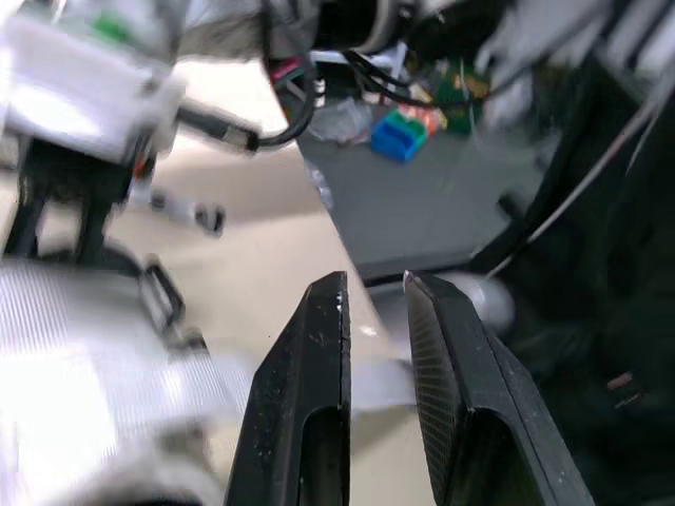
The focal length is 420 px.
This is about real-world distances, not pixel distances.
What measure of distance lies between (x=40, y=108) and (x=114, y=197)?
4.6cm

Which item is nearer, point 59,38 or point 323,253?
point 59,38

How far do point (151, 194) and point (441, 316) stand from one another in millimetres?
206

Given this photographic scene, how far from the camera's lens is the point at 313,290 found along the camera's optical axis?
82 mm

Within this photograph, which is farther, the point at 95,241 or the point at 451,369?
the point at 95,241

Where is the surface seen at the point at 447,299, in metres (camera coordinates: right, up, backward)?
(0.020, -0.009, -0.079)

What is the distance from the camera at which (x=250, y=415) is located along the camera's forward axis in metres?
0.06

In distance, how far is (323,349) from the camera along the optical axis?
0.221ft

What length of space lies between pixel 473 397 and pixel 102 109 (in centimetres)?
12.1

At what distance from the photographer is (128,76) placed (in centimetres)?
11.7

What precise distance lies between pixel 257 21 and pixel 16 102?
0.11m

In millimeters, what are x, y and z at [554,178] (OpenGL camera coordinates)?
(280, 97, -541)

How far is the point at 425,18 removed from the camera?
0.25m

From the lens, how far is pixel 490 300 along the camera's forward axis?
0.45 meters

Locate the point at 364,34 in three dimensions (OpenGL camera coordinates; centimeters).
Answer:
(1.4, 12.8, -24.2)

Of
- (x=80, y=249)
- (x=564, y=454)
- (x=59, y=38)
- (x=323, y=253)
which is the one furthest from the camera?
(x=323, y=253)

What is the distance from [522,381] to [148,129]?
0.12m

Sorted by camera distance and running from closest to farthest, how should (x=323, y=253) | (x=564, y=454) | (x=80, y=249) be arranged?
(x=564, y=454) → (x=80, y=249) → (x=323, y=253)

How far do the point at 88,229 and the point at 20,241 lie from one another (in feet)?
0.09

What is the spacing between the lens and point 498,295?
1.524 feet

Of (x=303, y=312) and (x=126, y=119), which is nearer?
(x=303, y=312)

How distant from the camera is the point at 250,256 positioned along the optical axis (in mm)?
246

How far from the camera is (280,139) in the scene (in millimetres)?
176
